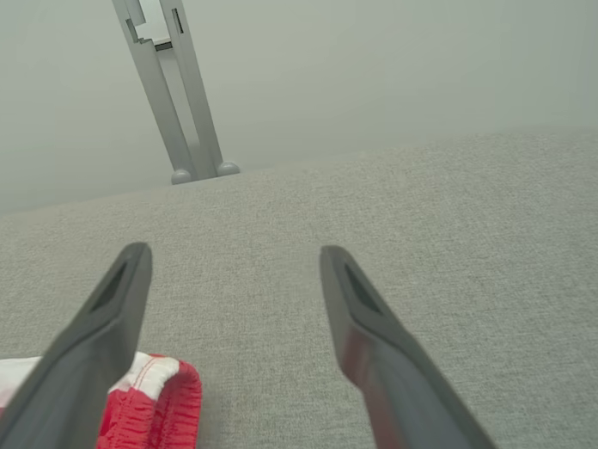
Question: Find the depth of the spot at pixel (216, 314). Answer in cm. Digits only.
Answer: 28.1

Question: Does the spot at pixel (54, 296) sit beyond the 20 cm mark from the camera? Return a boolean.
Answer: True

Question: am i right that the spot at pixel (563, 233) is further from camera than the spot at pixel (87, 363)
Return a boolean.
Answer: True

Question: Which one's further back, the spot at pixel (182, 220) or the spot at pixel (540, 95)?
Answer: spot at pixel (540, 95)

Question: I'd like the distance from the camera to the spot at pixel (527, 95). Answer in cm. Digits only.
Answer: 75.3

